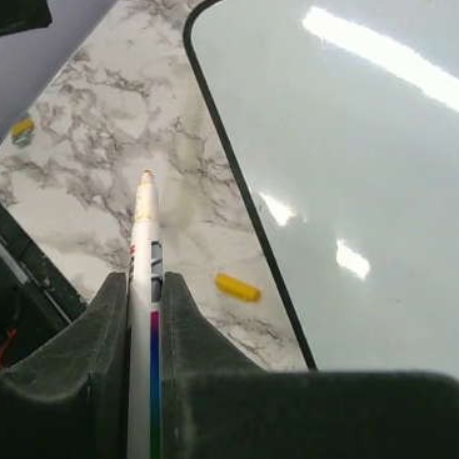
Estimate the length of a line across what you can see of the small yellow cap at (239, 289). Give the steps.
True size ~ 4.3 cm
Endpoints: (215, 279), (258, 298)
Apparent size = sqrt((258 - 215)**2 + (298 - 279)**2) = 47 px
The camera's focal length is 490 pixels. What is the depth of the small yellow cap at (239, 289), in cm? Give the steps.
Distance = focal length * true size / apparent size = 490 * 4.3 / 47 = 44.8 cm
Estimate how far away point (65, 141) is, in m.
0.641
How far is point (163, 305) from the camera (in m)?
0.120
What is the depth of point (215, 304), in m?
0.446
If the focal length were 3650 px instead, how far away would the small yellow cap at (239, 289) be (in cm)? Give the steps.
Distance = focal length * true size / apparent size = 3650 * 4.3 / 47 = 333.9 cm
